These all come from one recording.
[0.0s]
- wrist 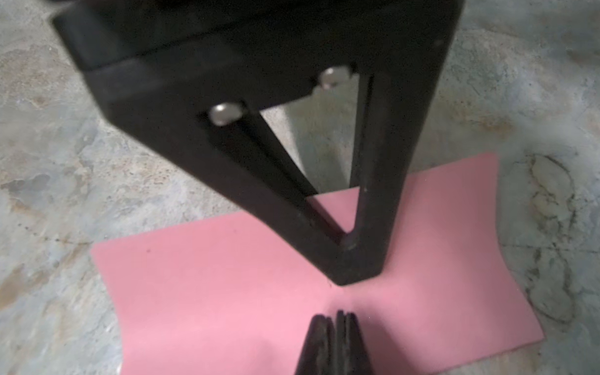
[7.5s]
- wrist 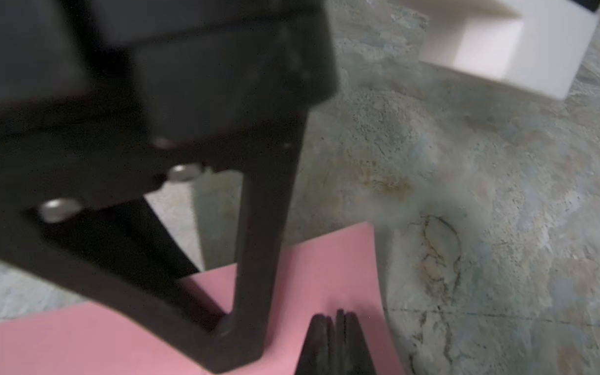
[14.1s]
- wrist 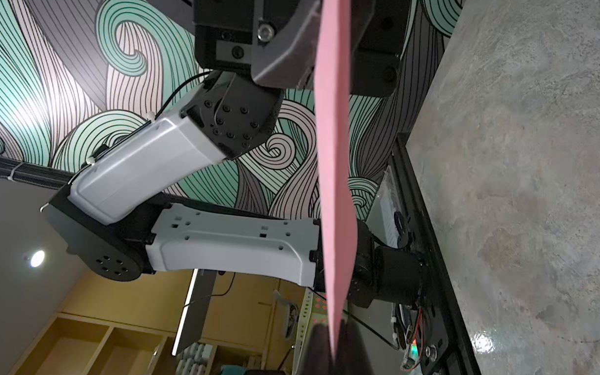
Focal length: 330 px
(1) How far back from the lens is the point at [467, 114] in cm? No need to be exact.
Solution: About 40 cm.
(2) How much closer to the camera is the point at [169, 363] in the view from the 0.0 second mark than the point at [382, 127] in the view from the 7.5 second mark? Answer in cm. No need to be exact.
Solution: 5 cm.
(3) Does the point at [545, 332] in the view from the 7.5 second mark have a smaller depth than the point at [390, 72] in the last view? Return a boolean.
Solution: True
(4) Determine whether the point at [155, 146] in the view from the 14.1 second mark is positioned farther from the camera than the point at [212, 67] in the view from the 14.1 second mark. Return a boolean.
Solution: True
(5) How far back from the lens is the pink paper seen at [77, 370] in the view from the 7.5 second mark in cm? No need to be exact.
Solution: About 10 cm.
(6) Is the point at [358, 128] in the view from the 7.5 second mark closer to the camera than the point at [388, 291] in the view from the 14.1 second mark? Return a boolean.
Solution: True
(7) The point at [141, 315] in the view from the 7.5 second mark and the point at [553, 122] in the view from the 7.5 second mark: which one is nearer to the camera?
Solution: The point at [141, 315] in the view from the 7.5 second mark.
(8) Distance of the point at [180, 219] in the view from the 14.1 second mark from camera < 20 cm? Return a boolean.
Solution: False
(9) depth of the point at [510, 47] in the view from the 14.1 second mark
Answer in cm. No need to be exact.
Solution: About 33 cm.
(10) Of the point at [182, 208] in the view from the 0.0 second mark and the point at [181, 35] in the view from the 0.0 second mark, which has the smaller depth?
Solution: The point at [181, 35] in the view from the 0.0 second mark.
